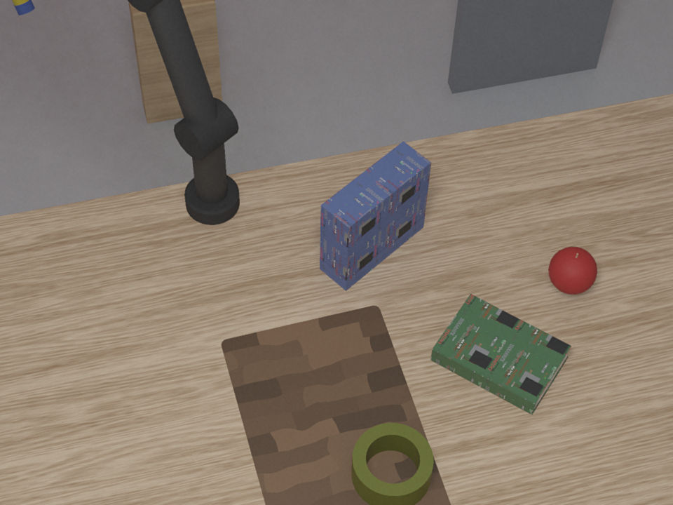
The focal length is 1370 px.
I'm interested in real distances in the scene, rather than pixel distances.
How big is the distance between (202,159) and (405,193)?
0.31 meters

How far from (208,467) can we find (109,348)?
0.25 metres

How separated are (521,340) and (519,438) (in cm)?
15.2

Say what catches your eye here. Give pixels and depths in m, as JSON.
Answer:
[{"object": "box", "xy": [374, 215], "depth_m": 2.042}, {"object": "book", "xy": [500, 353], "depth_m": 2.038}]

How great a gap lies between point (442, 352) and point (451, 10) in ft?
6.29

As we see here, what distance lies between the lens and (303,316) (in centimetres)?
210.8

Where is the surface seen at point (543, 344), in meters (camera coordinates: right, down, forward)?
(0.310, 0.138, 2.049)

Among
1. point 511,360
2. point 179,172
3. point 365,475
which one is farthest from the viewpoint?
point 179,172

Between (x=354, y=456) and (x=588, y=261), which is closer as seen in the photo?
(x=354, y=456)

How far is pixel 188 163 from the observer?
3.43 m

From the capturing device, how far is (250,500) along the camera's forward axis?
6.320ft

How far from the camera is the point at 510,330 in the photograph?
206.3 centimetres

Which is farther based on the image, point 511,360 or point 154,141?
point 154,141

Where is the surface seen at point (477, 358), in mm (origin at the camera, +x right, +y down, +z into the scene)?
(210, 156, 2033)

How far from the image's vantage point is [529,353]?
2039 millimetres

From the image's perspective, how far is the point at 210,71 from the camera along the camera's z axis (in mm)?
3402

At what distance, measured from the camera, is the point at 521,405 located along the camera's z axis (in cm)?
201.2

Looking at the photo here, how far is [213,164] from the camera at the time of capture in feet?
6.92
